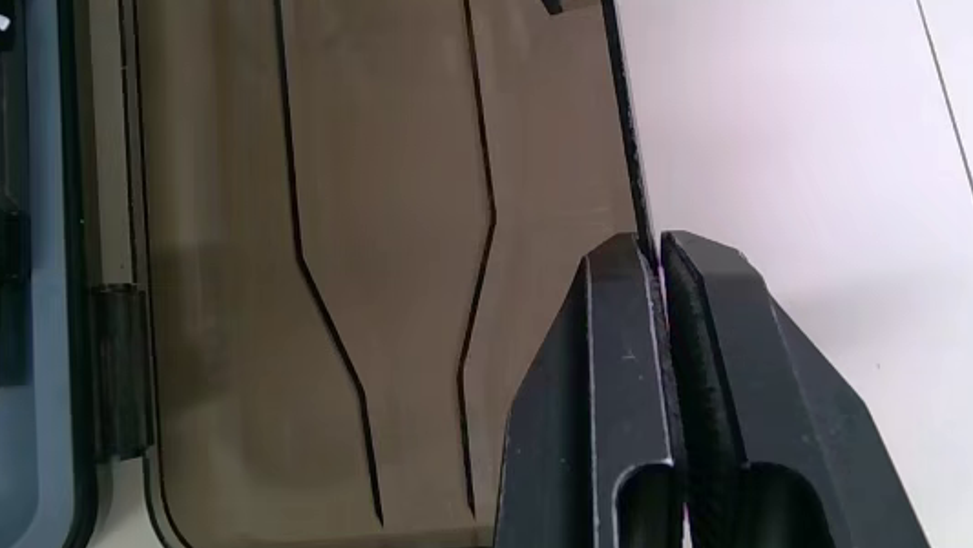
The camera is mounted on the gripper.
> how long is the black latch at (x=117, y=305) actually, not in the image
~0.03m
> Tell me the distance between the camera and the black latch at (x=117, y=305).
~0.14m
